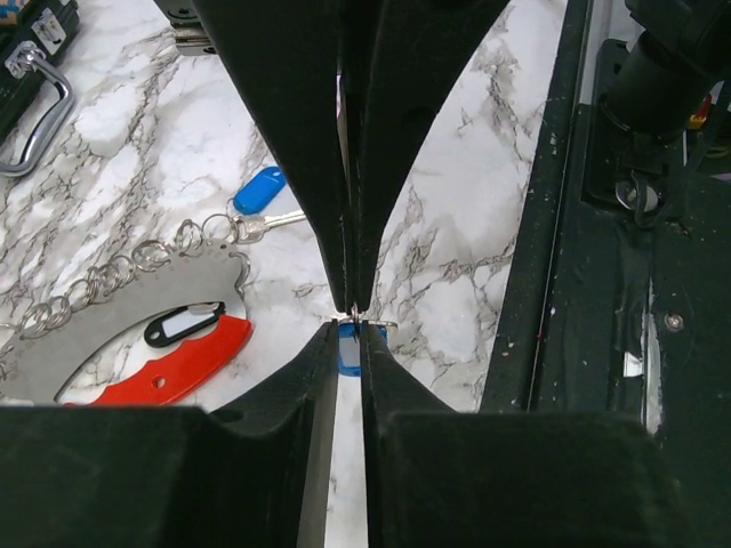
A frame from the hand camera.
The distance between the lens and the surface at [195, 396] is 10 in.
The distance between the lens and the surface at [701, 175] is 13 in.
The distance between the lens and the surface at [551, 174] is 13 in.
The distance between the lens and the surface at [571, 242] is 12 in.
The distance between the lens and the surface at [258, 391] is 4 in.
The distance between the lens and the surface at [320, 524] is 4 in.
